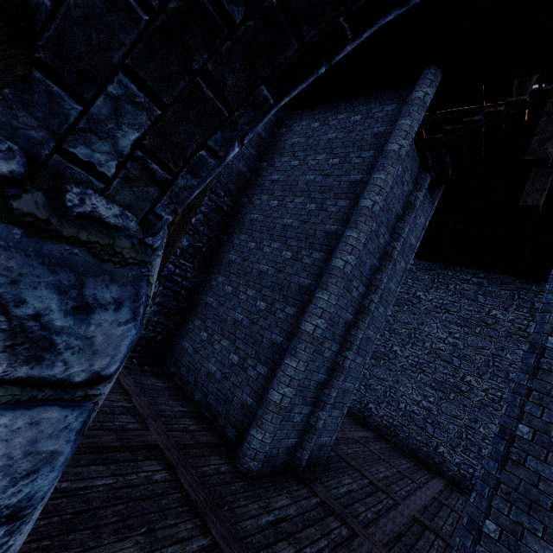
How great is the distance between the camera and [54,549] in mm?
2584

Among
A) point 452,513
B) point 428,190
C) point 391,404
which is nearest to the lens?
point 428,190

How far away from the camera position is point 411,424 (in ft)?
44.7

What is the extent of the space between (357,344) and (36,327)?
21.4 ft

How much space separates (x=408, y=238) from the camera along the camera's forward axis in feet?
25.4

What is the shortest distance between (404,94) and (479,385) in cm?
1275

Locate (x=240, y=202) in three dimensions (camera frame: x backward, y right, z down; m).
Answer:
(-9.71, -1.26, -2.59)

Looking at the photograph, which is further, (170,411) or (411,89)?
(411,89)

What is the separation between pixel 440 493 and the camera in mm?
9734

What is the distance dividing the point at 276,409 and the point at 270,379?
0.78 meters

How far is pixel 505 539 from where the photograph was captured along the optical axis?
398 centimetres

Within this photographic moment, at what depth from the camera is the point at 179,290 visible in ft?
28.2

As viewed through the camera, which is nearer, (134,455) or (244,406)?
(134,455)

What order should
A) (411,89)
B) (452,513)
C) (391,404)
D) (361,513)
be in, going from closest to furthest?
(361,513) < (411,89) < (452,513) < (391,404)

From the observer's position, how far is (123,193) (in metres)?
1.05

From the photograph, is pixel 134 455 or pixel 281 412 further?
pixel 281 412

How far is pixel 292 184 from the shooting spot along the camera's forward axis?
27.7ft

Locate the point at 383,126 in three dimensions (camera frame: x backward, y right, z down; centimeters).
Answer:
(-723, 279, -392)

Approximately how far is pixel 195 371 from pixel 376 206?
6239 millimetres

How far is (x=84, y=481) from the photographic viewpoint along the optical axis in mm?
3402

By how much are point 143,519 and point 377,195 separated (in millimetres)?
6650

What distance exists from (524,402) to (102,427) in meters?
6.85

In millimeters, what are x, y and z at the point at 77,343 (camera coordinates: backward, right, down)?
(-1078, -777, 261)
